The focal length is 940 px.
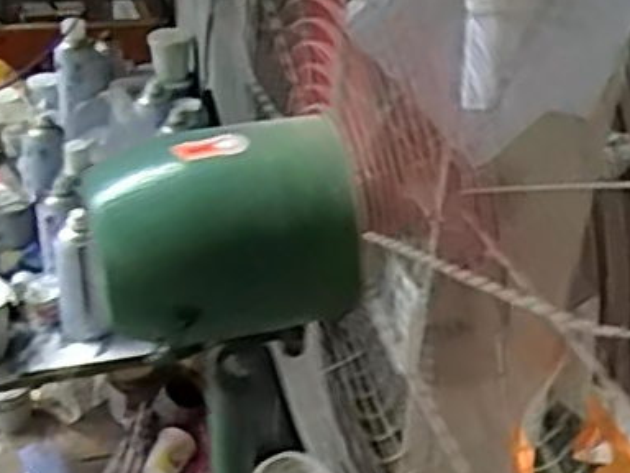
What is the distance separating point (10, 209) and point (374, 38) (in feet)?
2.114

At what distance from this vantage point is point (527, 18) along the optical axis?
110.7cm

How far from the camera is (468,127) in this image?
115.9cm

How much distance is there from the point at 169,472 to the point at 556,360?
651 mm

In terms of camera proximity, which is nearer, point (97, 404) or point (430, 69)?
point (430, 69)

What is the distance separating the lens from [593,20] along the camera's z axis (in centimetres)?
115.1

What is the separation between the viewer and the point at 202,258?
61.8 cm

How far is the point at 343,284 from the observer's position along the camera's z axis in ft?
2.072

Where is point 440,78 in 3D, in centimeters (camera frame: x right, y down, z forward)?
(14.6, -18.4, 109.7)

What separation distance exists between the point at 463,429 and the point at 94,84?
2.598 ft

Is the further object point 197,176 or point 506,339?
point 506,339

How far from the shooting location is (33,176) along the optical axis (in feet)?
4.658

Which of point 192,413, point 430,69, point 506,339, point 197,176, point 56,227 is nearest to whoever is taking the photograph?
point 197,176

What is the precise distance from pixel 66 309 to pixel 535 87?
26.36 inches

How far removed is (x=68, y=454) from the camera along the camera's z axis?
1.687 meters

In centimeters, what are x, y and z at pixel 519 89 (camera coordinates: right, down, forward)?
(25.4, -18.2, 116.8)

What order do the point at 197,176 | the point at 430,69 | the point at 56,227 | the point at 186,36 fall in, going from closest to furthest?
the point at 197,176 → the point at 430,69 → the point at 56,227 → the point at 186,36

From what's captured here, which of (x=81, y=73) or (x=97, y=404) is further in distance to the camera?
(x=97, y=404)

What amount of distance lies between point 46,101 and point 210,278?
1.090 m

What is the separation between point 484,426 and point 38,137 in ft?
2.654

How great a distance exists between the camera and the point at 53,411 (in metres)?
1.727

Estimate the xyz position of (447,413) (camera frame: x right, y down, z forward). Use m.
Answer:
(0.206, 0.275, 1.462)

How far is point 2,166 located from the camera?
5.138ft
